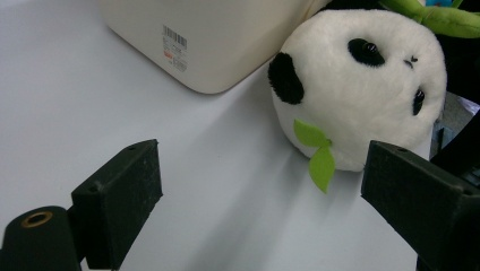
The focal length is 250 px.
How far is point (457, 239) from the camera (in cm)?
6.1
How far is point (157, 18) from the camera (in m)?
0.192
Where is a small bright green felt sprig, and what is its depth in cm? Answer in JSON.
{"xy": [310, 136], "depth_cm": 17.3}
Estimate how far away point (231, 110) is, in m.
0.239
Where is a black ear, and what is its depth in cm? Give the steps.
Location: (285, 82)
Edges: (271, 85), (296, 75)
Size in the image = √((296 - 271)² + (85 - 75)²) = 27 px
True size ≈ 1.9 cm
Distance from the camera = focal length · true size / size in the image = 250 · 1.9 / 27 = 17.6 cm
